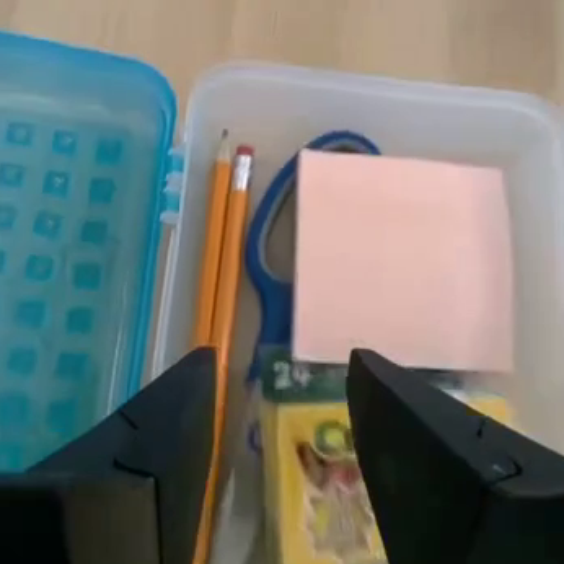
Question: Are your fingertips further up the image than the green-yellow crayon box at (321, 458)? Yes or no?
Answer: Yes.

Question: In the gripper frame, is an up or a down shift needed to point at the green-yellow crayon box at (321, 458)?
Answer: Down.

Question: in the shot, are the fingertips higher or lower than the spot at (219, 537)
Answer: Higher.

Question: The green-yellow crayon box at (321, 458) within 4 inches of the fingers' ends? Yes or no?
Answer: Yes.

